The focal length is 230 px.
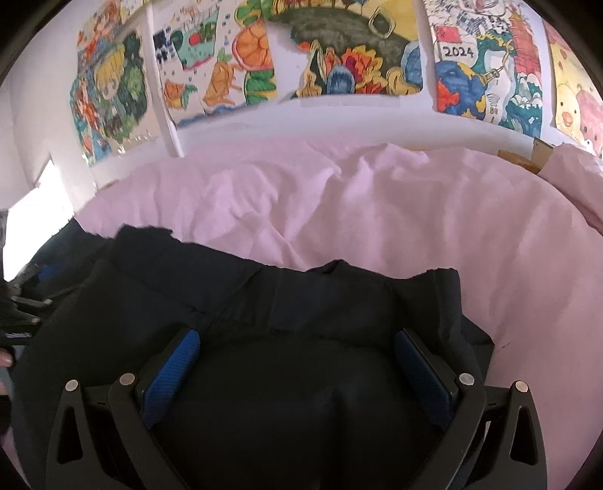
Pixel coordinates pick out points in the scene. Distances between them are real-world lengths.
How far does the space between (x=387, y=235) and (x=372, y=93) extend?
29.2 centimetres

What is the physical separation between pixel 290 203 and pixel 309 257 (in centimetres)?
8.1

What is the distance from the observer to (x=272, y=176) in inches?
11.25

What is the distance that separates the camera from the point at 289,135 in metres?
0.392

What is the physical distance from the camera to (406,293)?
11.6 cm

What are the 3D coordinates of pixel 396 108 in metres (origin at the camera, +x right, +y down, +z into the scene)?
(0.169, -0.263, 0.307)

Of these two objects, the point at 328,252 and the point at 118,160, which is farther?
the point at 118,160

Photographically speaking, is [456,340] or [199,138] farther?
[199,138]

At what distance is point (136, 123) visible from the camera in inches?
16.46

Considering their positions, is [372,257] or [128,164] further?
[128,164]

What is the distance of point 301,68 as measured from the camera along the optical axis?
29.8 cm

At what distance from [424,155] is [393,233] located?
0.176 meters

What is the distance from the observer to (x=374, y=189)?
24.4 centimetres

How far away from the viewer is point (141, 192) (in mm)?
295

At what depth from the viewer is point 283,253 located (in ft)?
0.695

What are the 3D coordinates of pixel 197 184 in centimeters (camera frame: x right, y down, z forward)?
(-13.6, -10.5, 28.2)

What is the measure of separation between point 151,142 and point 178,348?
1.977 feet
